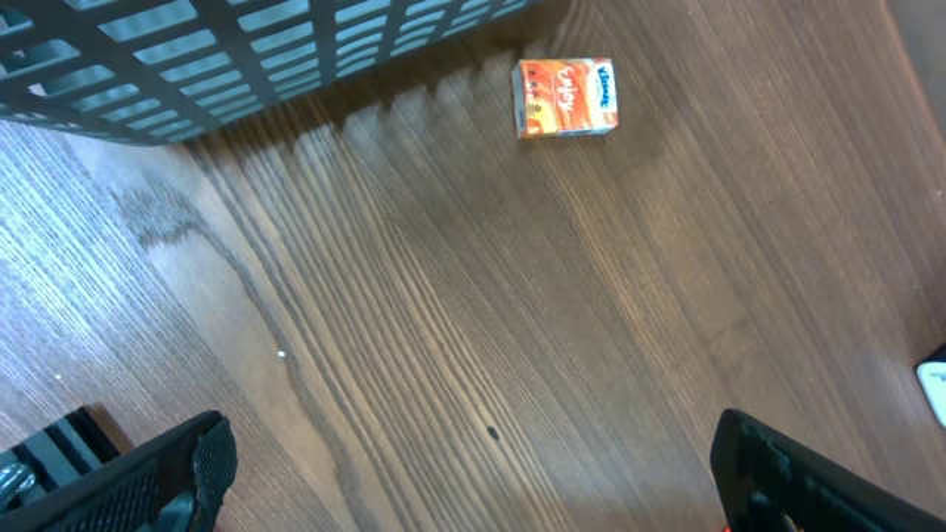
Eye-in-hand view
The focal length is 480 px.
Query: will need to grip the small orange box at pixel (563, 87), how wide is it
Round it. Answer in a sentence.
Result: The real-world width of the small orange box at pixel (563, 87) is close to 5cm.
